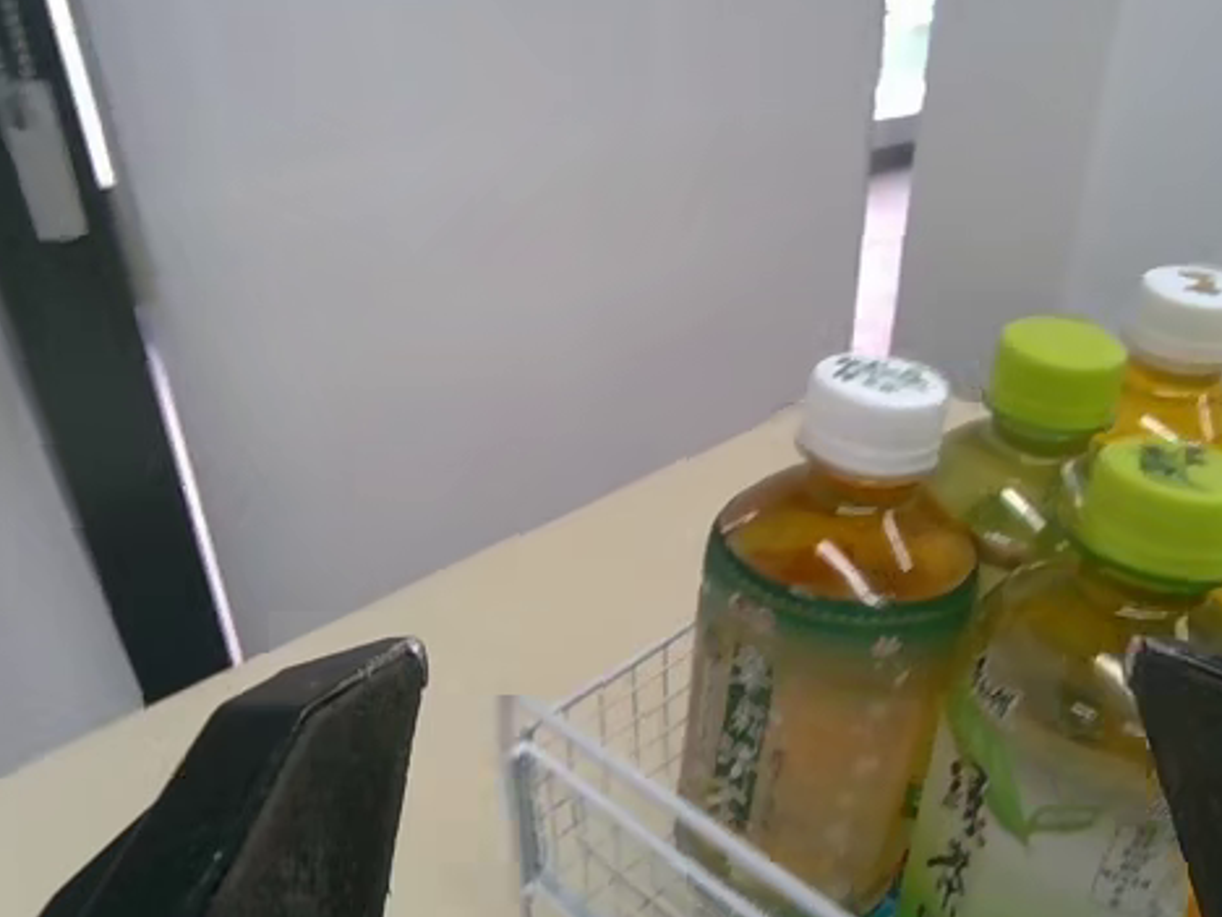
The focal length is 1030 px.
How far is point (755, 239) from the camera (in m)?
0.922
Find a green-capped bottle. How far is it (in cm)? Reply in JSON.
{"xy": [1043, 884], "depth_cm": 20.6}
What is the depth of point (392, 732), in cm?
9.2
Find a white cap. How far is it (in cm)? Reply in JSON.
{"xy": [876, 411], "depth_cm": 21.4}
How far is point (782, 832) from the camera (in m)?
0.256
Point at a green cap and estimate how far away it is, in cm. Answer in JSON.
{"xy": [1061, 367], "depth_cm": 24.3}
